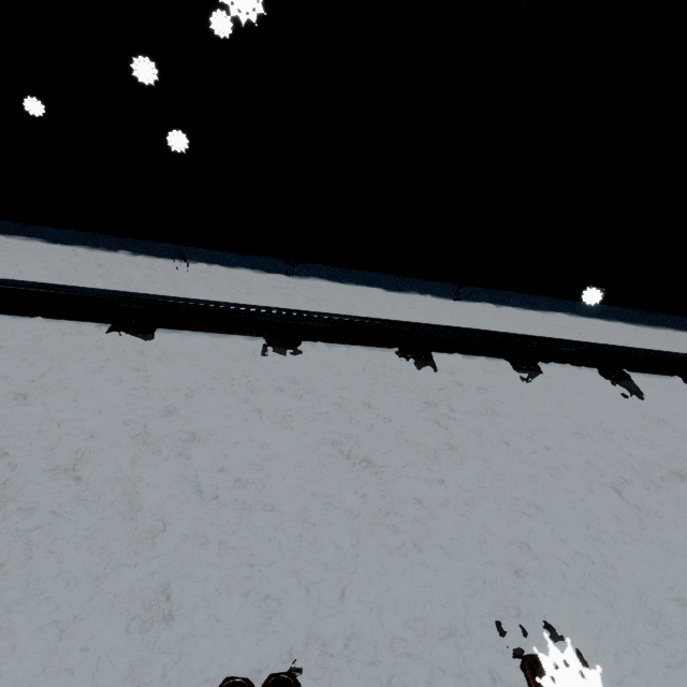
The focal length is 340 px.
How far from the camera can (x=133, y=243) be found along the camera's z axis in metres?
3.63

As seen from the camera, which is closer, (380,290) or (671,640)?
(671,640)

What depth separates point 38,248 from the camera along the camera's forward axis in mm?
2957

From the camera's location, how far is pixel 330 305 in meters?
2.96

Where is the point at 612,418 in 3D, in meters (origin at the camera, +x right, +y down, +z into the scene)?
(1.86, 0.51, 2.37)

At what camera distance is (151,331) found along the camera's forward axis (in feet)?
7.15

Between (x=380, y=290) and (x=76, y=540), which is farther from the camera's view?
(x=380, y=290)

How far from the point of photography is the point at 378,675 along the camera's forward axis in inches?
40.1

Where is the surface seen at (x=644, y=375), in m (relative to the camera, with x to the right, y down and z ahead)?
(2.61, 0.27, 2.97)

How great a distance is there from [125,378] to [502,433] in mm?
2160

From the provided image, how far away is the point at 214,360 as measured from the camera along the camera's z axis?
6.95ft

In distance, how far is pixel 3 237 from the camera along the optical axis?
3.06 metres

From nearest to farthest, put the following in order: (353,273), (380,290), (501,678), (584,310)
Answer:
(501,678) → (380,290) → (353,273) → (584,310)

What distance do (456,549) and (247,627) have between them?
32.8 inches

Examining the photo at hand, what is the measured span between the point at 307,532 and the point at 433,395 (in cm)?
120

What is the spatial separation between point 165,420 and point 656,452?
2.91 m

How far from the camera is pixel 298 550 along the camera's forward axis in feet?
4.21

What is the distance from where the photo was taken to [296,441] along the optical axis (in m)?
1.69

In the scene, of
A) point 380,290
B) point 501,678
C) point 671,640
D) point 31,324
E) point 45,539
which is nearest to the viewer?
point 501,678

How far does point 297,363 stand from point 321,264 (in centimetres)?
212

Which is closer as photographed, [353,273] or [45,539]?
[45,539]

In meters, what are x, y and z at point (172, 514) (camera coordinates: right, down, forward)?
(-0.65, 0.65, 1.30)

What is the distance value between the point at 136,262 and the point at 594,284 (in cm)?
596
